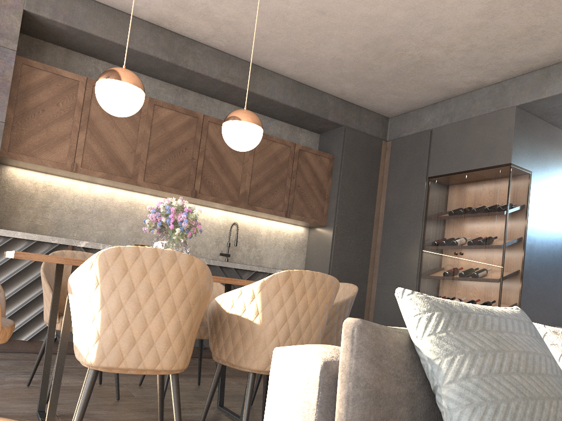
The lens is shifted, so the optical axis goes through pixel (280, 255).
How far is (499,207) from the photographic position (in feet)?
15.3

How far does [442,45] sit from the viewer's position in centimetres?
428

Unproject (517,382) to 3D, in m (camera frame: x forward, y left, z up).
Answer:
(1.14, -0.55, -0.30)

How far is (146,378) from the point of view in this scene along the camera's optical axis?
3469 mm

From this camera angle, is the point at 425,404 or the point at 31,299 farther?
the point at 31,299

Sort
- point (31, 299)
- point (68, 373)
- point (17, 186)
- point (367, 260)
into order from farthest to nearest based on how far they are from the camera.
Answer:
point (367, 260) > point (17, 186) > point (31, 299) > point (68, 373)

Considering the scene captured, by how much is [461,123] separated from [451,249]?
1.35 m

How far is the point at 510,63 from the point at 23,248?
4.54 metres

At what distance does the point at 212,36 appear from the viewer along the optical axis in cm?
461

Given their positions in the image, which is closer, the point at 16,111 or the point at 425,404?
the point at 425,404

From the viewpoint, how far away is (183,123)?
189 inches

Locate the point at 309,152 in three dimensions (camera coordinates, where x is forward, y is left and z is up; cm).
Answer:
(562, -33, 119)

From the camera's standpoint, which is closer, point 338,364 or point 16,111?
point 338,364

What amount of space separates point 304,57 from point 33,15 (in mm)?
2420

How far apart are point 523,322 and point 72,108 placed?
13.5 feet

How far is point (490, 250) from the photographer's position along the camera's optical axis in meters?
4.67

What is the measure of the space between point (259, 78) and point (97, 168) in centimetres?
193

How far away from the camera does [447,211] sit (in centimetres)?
517

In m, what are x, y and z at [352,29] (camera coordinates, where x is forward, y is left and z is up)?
(4.21, -0.62, 1.96)

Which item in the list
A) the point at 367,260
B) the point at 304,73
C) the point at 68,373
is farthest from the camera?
the point at 367,260

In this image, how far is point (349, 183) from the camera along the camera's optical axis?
18.8ft

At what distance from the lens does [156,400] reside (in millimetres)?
2891

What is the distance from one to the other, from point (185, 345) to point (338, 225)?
4.05 meters
